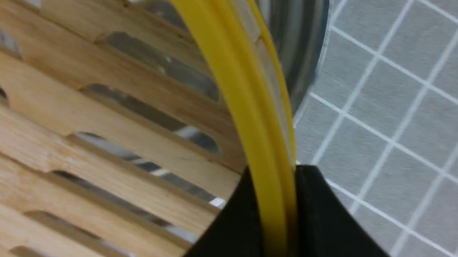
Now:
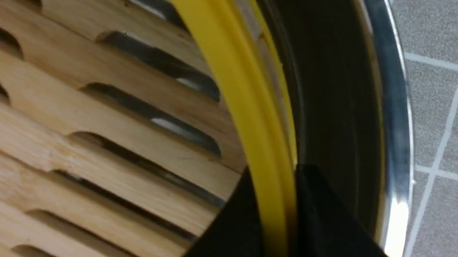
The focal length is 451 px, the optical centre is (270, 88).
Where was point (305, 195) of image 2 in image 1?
on the gripper
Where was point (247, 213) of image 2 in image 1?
on the gripper
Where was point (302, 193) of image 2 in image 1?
on the gripper
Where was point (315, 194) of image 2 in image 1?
on the gripper
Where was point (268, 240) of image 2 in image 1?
on the gripper
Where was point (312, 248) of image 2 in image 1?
on the gripper
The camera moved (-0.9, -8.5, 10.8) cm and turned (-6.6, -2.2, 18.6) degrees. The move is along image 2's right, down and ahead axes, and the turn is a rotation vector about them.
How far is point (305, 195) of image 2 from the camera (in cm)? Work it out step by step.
Match in image 1: it moves with the camera, so can't triangulate
Estimated depth: about 9.8 cm
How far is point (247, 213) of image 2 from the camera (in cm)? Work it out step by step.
Match in image 1: it moves with the camera, so can't triangulate
Estimated depth: about 8.9 cm
